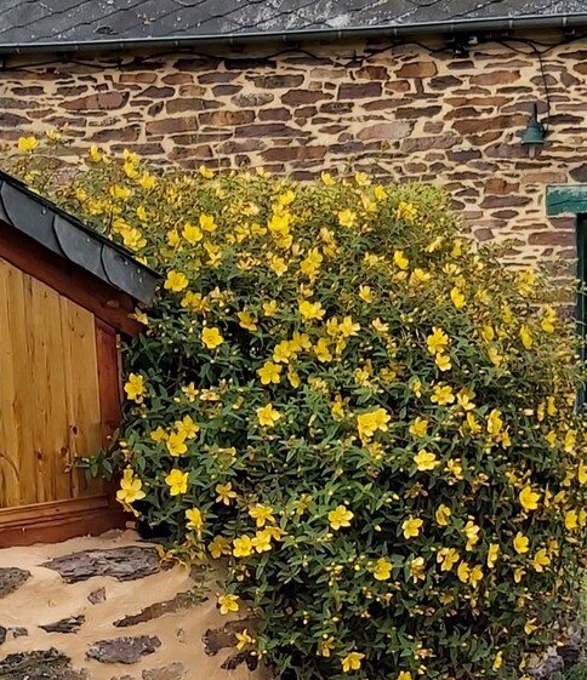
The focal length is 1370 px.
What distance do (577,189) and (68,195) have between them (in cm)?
634

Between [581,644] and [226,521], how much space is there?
2.12 m

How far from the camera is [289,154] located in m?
10.8

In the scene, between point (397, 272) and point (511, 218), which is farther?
point (511, 218)

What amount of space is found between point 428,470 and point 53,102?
7.46m

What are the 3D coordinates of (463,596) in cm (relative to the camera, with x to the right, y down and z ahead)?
(55, 83, 440)

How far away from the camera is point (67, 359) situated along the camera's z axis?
4.34 meters

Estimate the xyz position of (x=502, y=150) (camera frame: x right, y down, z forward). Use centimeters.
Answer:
(162, -146, 1073)

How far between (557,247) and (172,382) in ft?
22.0

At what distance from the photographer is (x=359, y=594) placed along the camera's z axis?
412cm

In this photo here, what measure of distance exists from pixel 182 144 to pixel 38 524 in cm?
701

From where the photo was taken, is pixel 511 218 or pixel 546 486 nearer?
pixel 546 486

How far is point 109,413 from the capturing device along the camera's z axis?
176 inches

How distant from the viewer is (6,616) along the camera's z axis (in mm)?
3788

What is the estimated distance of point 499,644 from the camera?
4616 millimetres

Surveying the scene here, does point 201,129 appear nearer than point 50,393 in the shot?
No

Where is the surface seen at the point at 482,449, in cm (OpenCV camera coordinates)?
(60, 35, 431)

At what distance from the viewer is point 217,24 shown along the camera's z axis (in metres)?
10.7

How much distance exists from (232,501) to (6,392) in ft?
2.50

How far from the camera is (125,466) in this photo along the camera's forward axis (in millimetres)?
4338

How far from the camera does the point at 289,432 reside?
4.21 m
